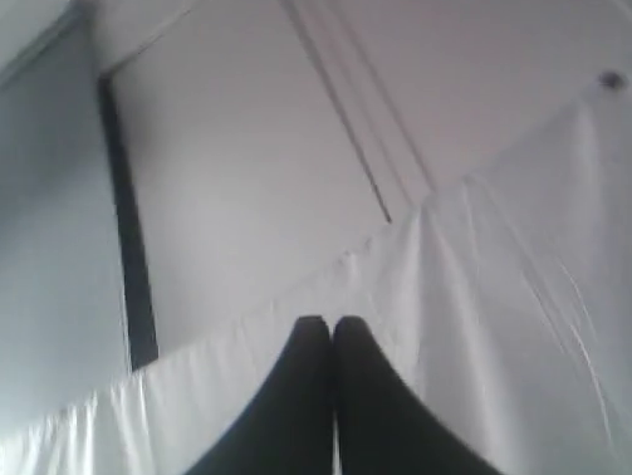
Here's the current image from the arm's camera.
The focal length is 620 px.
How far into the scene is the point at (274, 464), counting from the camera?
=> Its depth is about 71 mm.
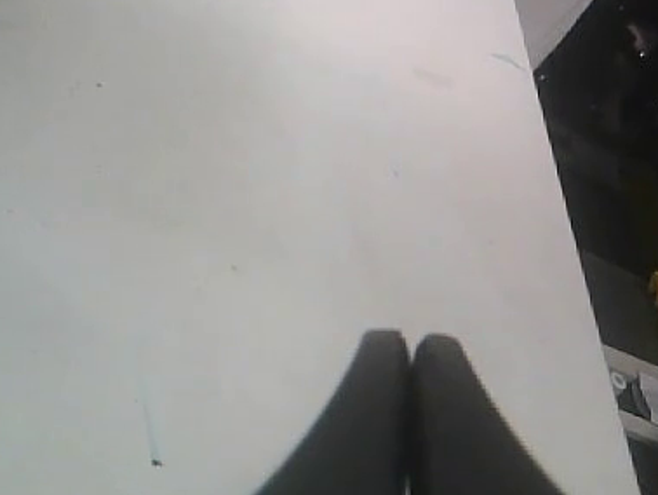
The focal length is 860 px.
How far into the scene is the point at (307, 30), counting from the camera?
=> Its depth is about 491 mm.
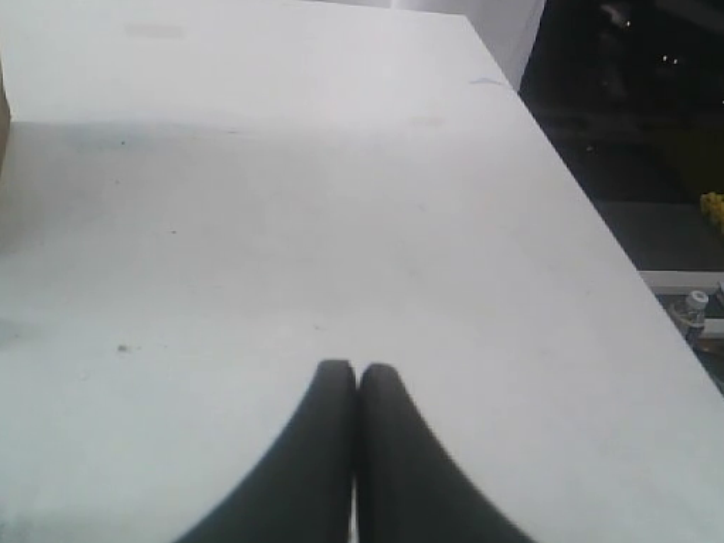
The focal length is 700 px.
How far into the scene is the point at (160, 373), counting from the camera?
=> Its depth is about 309 mm.
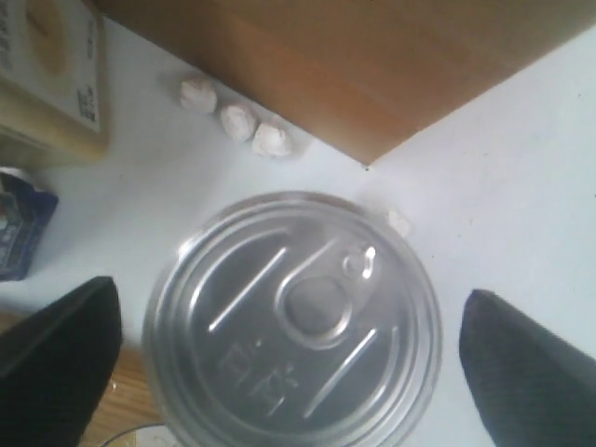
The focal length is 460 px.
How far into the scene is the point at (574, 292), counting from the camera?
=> Its depth is about 244 mm.
